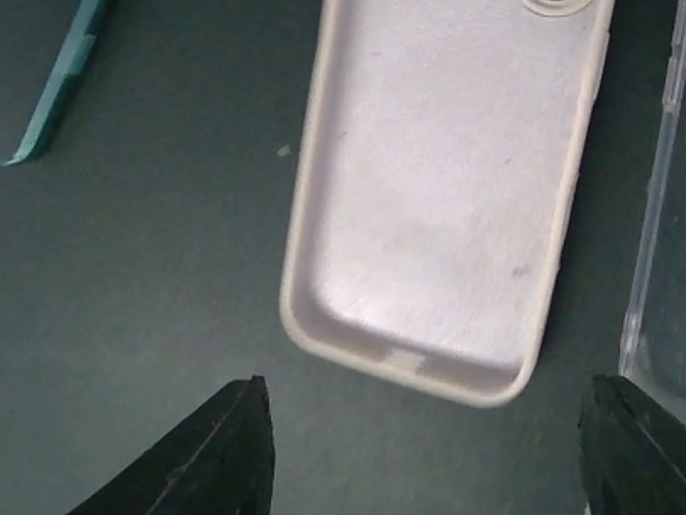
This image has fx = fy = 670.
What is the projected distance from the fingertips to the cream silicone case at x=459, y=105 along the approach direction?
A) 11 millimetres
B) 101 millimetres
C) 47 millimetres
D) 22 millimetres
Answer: B
